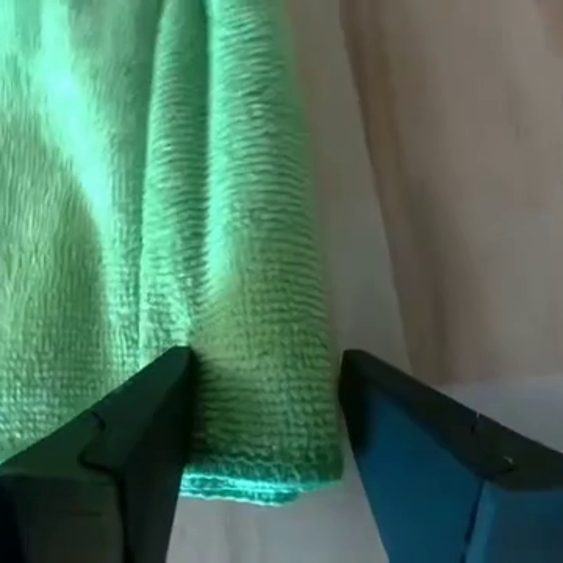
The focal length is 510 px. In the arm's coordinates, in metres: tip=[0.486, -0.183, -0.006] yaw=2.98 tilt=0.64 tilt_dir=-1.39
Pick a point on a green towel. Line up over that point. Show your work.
Green towel: pixel (19, 197)
Spot straight below the gripper: (277, 374)
Gap right in the picture ≈ -0.068 m
Gap up in the picture ≈ 0.048 m
Picture right, in the arm's axes = (cos(yaw), sin(yaw)) = (cos(2.98), sin(2.98)) = (-0.987, 0.161)
Picture up, in the arm's axes = (-sin(yaw), cos(yaw)) = (-0.161, -0.987)
Move = gap right × picture right + gap up × picture up = -0.068 × (-0.987, 0.161) + 0.048 × (-0.161, -0.987) = (0.059, -0.058) m
New position = tip + move = (0.486, -0.183) + (0.059, -0.058) = (0.545, -0.241) m
Length of the move = √(0.059² + (-0.058)²) = 0.083 m
Already lined up (within 0.02 m)? 0.083 ≥ 0.02, so no
